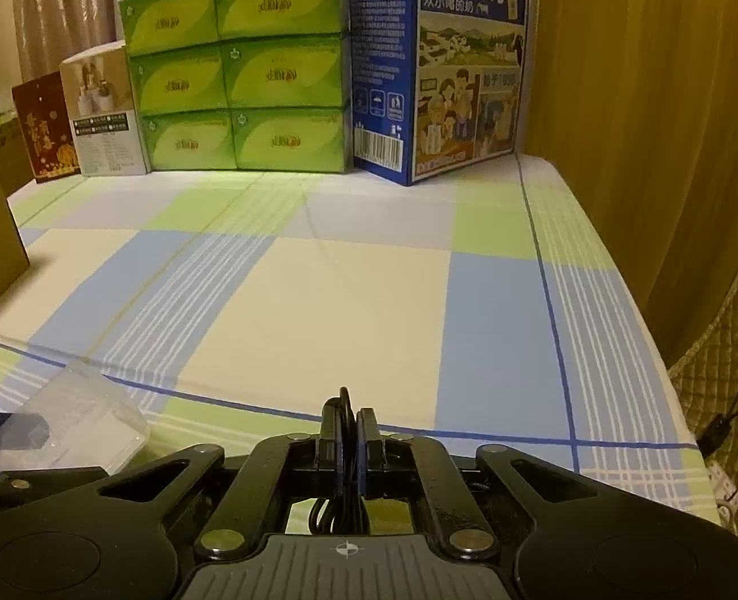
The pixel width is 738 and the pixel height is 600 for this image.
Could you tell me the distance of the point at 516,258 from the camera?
33.3 cm

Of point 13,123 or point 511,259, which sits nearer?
point 511,259

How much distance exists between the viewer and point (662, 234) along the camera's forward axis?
580mm

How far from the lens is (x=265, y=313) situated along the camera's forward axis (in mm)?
274

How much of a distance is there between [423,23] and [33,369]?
43.7 cm

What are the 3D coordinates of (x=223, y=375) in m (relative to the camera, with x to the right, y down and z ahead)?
(-0.083, 0.043, 0.231)

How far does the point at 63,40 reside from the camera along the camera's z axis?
1171 millimetres

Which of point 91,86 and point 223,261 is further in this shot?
point 91,86

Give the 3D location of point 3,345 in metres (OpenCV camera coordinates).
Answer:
(-0.282, 0.033, 0.236)

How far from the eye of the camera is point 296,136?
1.445ft

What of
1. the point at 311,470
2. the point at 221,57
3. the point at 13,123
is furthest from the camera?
the point at 13,123

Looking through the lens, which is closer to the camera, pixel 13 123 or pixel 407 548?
pixel 407 548

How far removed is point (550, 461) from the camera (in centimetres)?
18.7

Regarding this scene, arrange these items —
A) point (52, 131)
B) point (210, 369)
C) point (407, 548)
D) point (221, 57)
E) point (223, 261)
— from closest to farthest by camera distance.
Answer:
point (407, 548), point (210, 369), point (223, 261), point (221, 57), point (52, 131)

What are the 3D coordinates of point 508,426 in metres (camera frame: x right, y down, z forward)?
(0.073, 0.065, 0.205)

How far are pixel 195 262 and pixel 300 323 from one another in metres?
0.119

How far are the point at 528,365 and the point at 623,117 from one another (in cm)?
47.2

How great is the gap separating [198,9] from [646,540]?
51.3cm

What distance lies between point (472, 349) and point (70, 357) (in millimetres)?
264

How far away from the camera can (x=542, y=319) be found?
0.272 meters

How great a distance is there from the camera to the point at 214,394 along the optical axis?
0.718 ft

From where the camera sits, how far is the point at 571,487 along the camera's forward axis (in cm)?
6.9

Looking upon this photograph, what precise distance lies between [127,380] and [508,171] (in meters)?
0.463
